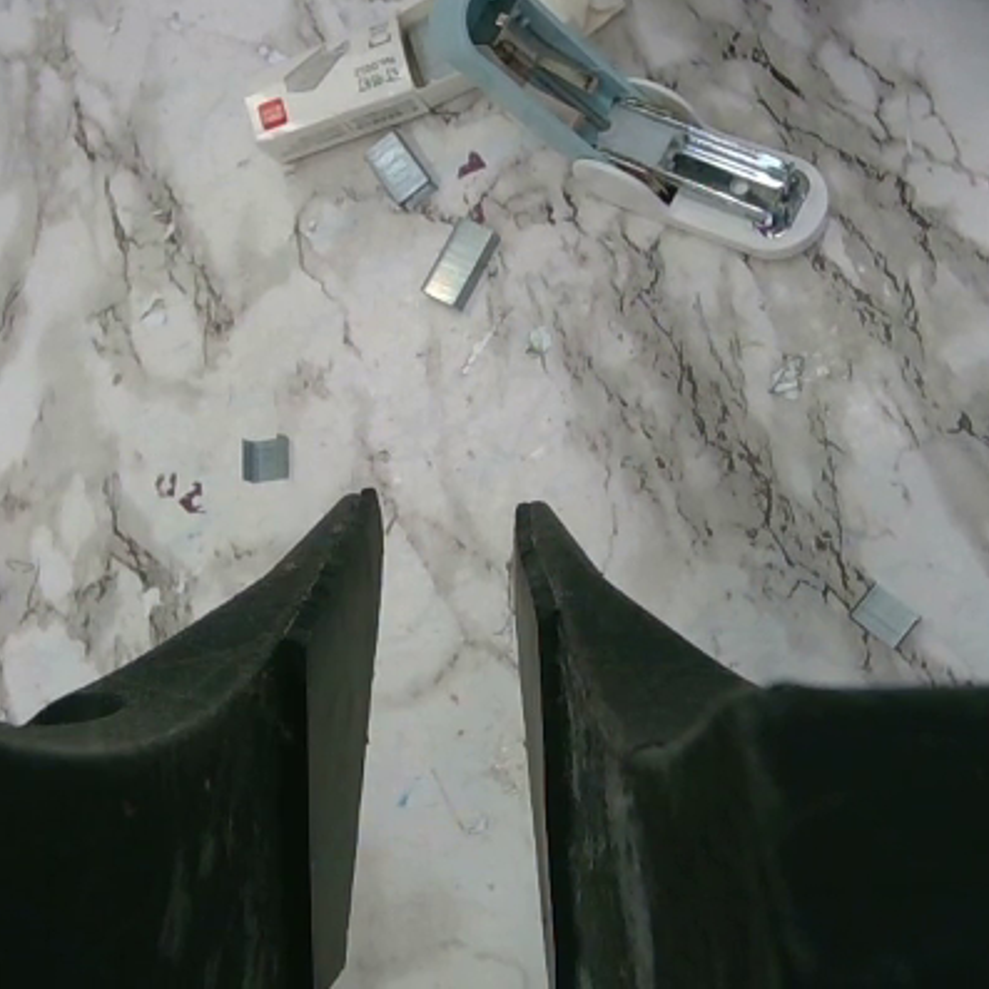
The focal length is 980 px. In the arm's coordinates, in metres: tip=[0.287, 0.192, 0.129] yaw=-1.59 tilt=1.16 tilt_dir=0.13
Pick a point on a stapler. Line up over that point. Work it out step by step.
Stapler: at (641, 153)
Going straight down, the gripper lands at: (611, 584)
Gap right in the image ~ 0.018 m
Gap up in the image ~ 0.111 m
Image right, in the arm's axes = (cos(yaw), sin(yaw)) = (cos(-1.59), sin(-1.59)) = (-0.019, -1.000)
Image up, in the arm's axes = (-sin(yaw), cos(yaw)) = (1.000, -0.019)
Move = gap right * image right + gap up * image up = 0.018 * (-0.019, -1.000) + 0.111 * (1.000, -0.019) = (0.111, -0.020) m
New position = tip + move = (0.287, 0.192) + (0.111, -0.020) = (0.398, 0.172) m
Distance to move = sqrt(0.111**2 + (-0.020)**2) = 0.113 m
Lined up to begin with (within 0.02 m)? 0.113 >= 0.02, so no
